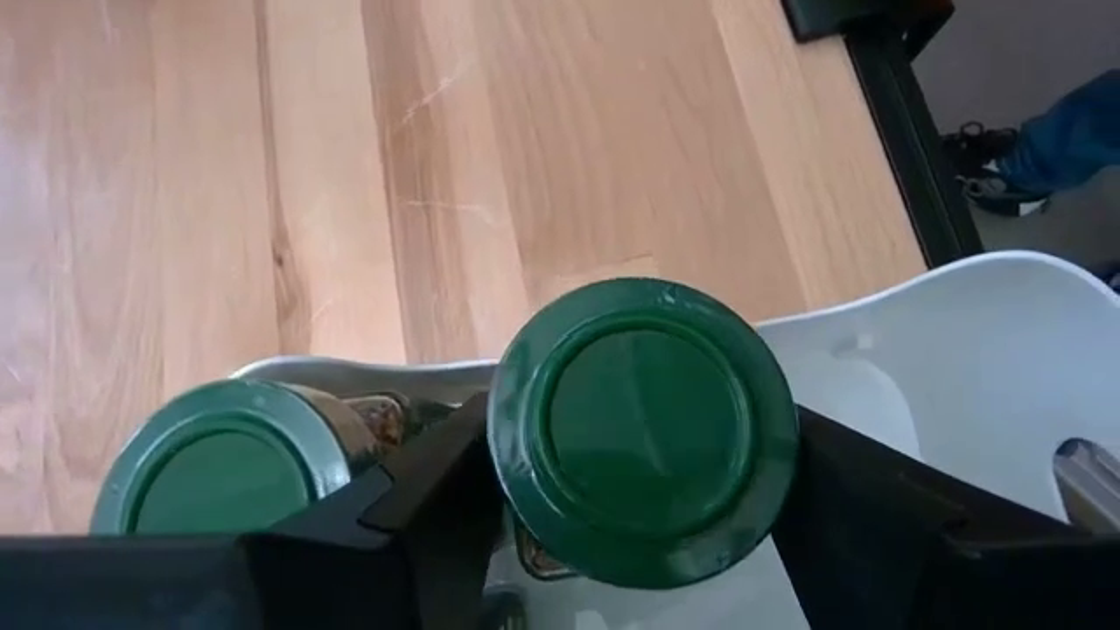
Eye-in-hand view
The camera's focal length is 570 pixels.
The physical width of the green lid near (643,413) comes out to 4.1 centimetres.
